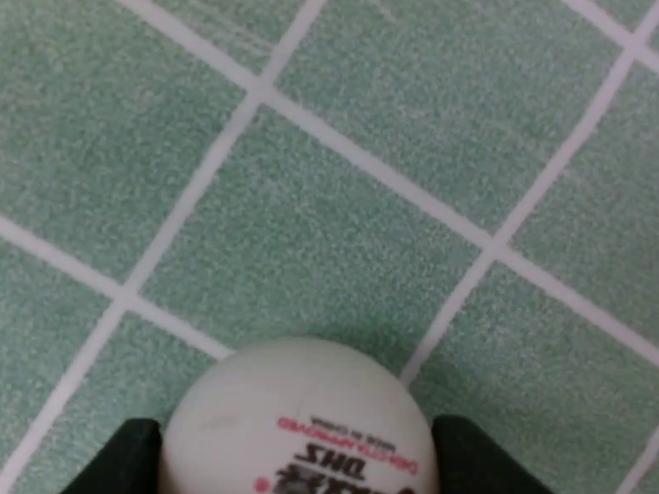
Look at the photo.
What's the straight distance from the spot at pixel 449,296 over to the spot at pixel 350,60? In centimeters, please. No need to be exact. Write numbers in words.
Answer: four centimetres
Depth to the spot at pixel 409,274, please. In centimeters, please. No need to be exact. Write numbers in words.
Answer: thirteen centimetres
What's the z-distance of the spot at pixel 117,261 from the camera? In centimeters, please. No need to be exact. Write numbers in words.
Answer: twelve centimetres
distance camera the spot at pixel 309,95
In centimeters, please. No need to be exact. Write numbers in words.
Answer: twelve centimetres
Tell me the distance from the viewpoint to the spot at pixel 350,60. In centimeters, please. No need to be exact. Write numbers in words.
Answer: twelve centimetres
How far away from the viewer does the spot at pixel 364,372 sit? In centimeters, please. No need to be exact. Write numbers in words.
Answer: ten centimetres
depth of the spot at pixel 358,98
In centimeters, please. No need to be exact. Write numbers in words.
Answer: twelve centimetres
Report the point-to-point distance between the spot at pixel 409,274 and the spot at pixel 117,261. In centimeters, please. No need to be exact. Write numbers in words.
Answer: five centimetres
